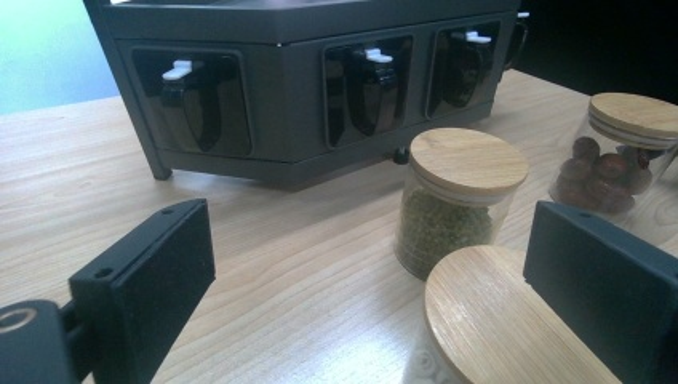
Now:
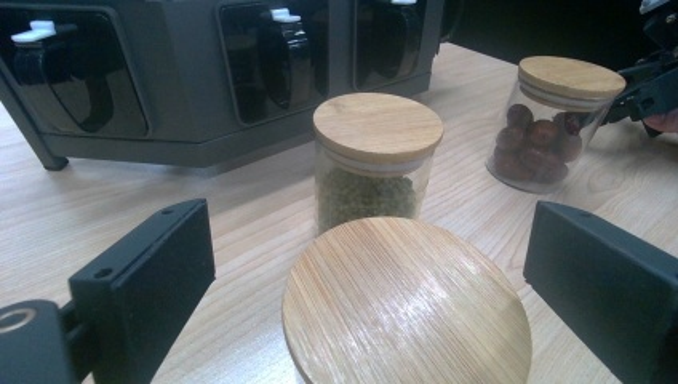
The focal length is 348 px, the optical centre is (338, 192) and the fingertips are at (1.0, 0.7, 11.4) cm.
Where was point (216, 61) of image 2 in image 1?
[316, 94]
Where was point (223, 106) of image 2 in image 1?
[315, 132]
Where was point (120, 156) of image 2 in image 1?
[220, 170]
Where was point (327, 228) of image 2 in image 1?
[411, 246]
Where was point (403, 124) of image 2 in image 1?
[491, 159]
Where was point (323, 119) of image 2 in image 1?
[420, 153]
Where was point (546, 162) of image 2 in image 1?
[613, 193]
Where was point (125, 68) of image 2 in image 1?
[242, 98]
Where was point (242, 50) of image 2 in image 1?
[337, 84]
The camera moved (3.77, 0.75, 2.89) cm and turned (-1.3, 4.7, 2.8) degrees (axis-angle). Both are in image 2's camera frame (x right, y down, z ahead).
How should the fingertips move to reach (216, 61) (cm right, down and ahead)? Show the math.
Match in image 1: (316, 94)
Lens distortion: small
Corrected for the turn = (316, 94) rotated by (1.3, -4.7, -2.8) degrees = (282, 86)
Parallax in x = 282 − 216 = 66 px
Pixels from centre = 282 − 338 = -56 px
Depth = (focal length × move right − pixels from centre × move ahead) ÷ parallax = (348 × 3.77 − (-56) × 2.89) ÷ 66 = (1311.96 − (-161.84)) ÷ 66 = 1473.8 ÷ 66 = 22.3 cm
Right of the camera = (x − centre x) × depth ÷ focal length = (216 − 338) × 22.3 ÷ 348 = -7.8 cm
Down from the camera = (y − centre y) × depth ÷ focal length = (61 − 192) × 22.3 ÷ 348 = -8.4 cm
Offset = (right, down, depth) − fingertips = (-7.8, -8.4, 22.3) − (1.0, 0.7, 11.4) = (-8.8, -9.1, 10.9) cm
Between the fingers? no
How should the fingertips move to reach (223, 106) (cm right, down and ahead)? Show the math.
Match in image 1: (315, 132)
Lens distortion: small
Corrected for the turn = (315, 132) rotated by (1.3, -4.7, -2.8) degrees = (283, 125)
Parallax in x = 283 − 223 = 60 px
Pixels from centre = 283 − 338 = -55 px
Depth = (focal length × move right − pixels from centre × move ahead) ÷ parallax = (348 × 3.77 − (-55) × 2.89) ÷ 60 = (1311.96 − (-158.95)) ÷ 60 = 1470.91 ÷ 60 = 24.5 cm
Right of the camera = (x − centre x) × depth ÷ focal length = (223 − 338) × 24.5 ÷ 348 = -8.1 cm
Down from the camera = (y − centre y) × depth ÷ focal length = (106 − 192) × 24.5 ÷ 348 = -6.1 cm
Offset = (right, down, depth) − fingertips = (-8.1, -6.1, 24.5) − (1.0, 0.7, 11.4) = (-9.1, -6.8, 13.1) cm
Between the fingers? no
